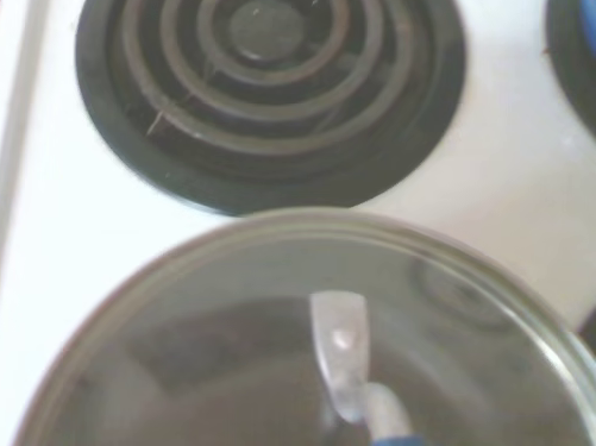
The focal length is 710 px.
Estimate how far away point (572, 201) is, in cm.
32.9
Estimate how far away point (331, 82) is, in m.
0.343
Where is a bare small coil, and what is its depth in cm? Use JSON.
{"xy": [268, 41], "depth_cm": 35.1}
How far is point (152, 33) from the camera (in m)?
0.355
